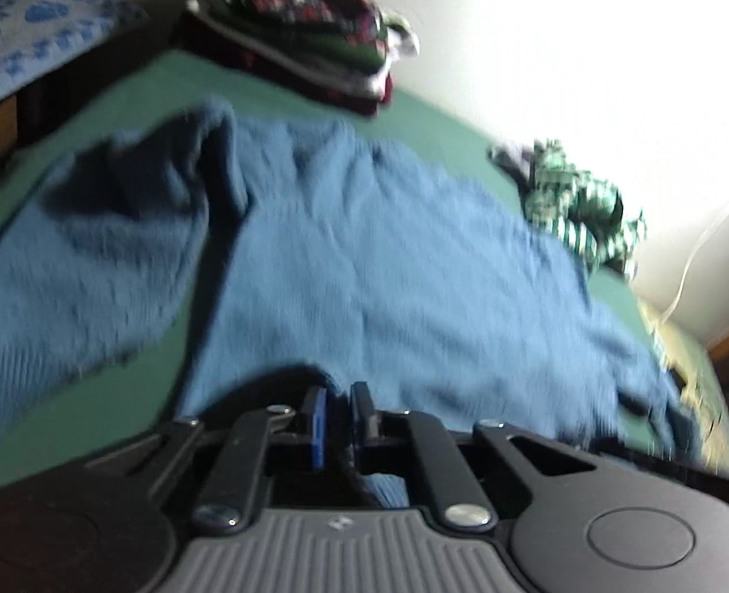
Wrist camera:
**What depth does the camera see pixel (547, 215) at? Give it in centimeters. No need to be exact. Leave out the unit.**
53

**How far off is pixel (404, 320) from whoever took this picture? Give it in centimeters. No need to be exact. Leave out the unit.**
30

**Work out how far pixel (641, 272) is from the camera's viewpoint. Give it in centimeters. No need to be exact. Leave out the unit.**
95

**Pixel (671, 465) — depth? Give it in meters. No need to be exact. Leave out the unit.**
0.21

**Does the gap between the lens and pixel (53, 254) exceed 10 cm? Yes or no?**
Yes

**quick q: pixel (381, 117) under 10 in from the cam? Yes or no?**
No

